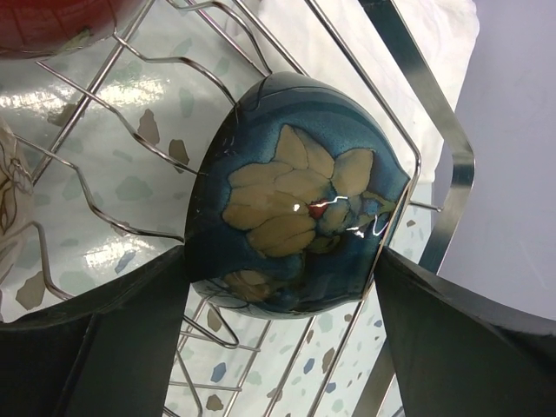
Still short of the dish rack @ (383, 13) after the jaws advance 20 centimeters straight ahead? (yes/no)
Answer: No
How far would the fingers have to move in a straight line to touch the dark blue bowl @ (301, 182)? (Unit: centimeters)
Answer: 4.3 centimeters
The dish rack @ (383, 13), relative to the gripper: left side or right side?
Answer: Right
